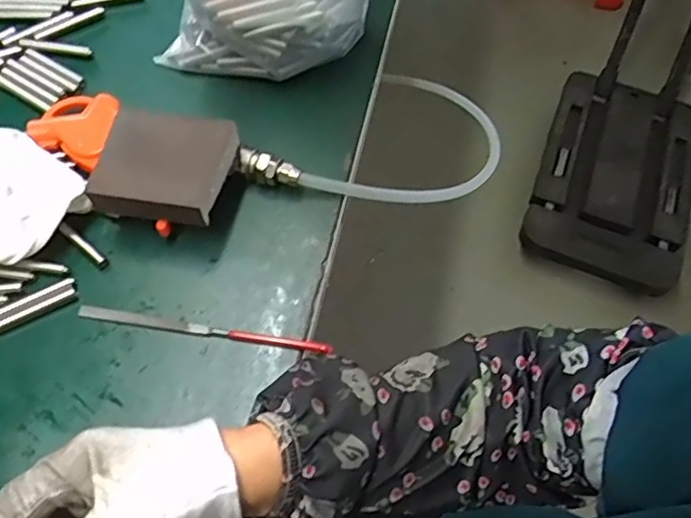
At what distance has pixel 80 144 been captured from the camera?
0.417 metres

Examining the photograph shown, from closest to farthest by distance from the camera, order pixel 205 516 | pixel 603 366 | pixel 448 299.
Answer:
pixel 205 516 → pixel 603 366 → pixel 448 299

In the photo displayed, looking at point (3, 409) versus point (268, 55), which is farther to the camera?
point (268, 55)

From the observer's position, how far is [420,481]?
0.327m

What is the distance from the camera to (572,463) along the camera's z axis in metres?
0.314

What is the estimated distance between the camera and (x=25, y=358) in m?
0.369

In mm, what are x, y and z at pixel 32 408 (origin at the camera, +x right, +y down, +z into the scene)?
(-185, 88, 356)

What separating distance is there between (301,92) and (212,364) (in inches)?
9.43

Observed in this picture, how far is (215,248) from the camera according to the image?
1.338 feet

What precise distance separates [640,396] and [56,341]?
1.089 feet

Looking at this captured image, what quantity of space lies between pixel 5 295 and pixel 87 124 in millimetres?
129

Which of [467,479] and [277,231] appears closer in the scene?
[467,479]

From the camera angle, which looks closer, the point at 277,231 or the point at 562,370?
the point at 562,370

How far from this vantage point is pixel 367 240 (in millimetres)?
1257

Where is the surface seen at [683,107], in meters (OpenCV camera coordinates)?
(0.832, -0.374, 1.489)

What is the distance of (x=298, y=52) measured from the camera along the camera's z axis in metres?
0.442

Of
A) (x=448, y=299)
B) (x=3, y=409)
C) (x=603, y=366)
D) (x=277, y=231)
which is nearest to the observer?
(x=603, y=366)

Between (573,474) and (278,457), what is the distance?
0.159 metres

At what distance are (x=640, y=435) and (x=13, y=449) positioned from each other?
0.334 meters

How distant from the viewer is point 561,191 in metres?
1.274

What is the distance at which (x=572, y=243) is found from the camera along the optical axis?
4.103 feet

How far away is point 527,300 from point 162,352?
1.044 metres

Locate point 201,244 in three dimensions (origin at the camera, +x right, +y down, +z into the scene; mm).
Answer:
(-98, -10, 409)
